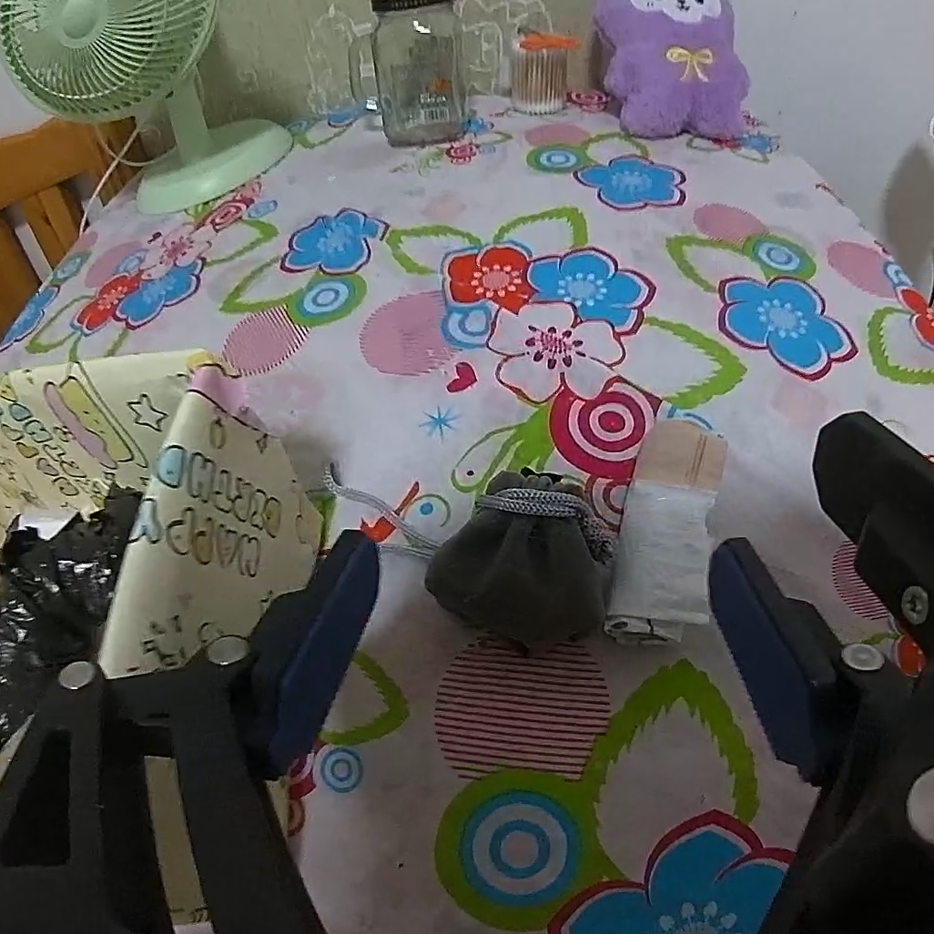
For my lab report, what is the width of the dark grey drawstring pouch? Give it in centimeters. Format: JSON

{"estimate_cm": 5.0}

Which is the more faraway one, the dark grey drawstring pouch or the pale yellow cartoon-print fabric bin? Format: JSON

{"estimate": "dark grey drawstring pouch"}

distance from the pale yellow cartoon-print fabric bin at <228, 530> to the dark grey drawstring pouch at <526, 572>? Give it in centimeters. Format: JSON

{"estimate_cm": 8.8}

